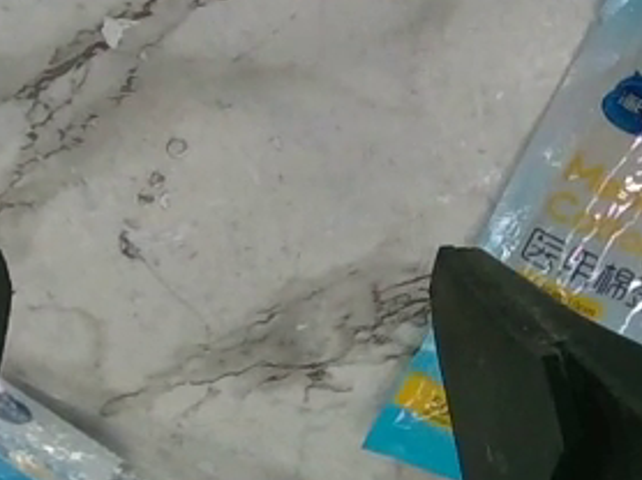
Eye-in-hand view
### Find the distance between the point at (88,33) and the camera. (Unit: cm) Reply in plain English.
Measured from the camera, the point at (88,33) is 24.3 cm away.

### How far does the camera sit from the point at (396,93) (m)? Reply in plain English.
From the lens, the point at (396,93) is about 0.251 m away.

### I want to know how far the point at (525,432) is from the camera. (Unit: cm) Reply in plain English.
Looking through the camera, the point at (525,432) is about 10.4 cm away.

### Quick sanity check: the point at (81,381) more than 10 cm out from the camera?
Yes.

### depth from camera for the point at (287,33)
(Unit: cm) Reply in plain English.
The point at (287,33) has a depth from the camera of 24.3 cm.

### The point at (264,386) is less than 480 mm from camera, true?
Yes.

